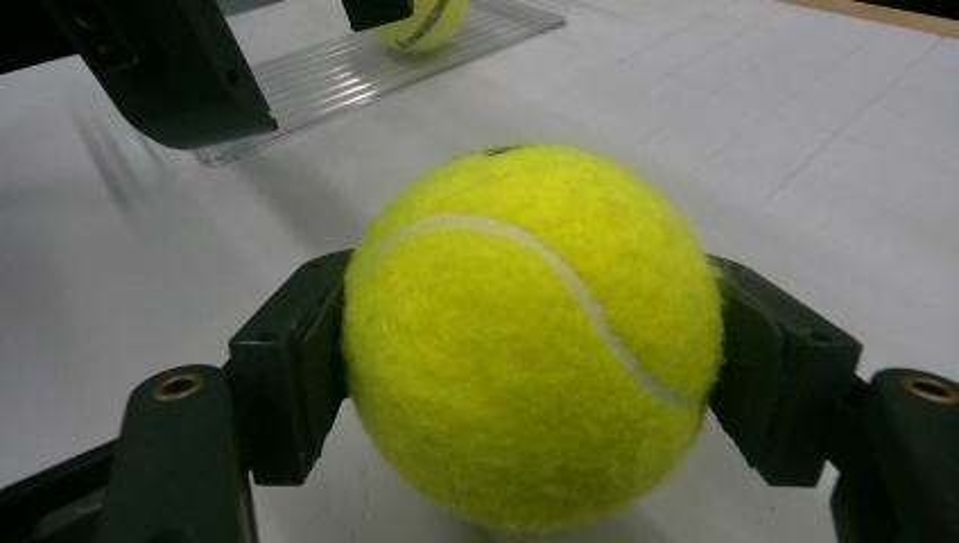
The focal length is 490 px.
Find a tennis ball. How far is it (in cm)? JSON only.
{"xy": [534, 322], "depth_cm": 5.1}
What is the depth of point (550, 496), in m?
0.06
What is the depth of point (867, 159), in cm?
20.8
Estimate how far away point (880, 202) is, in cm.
18.8
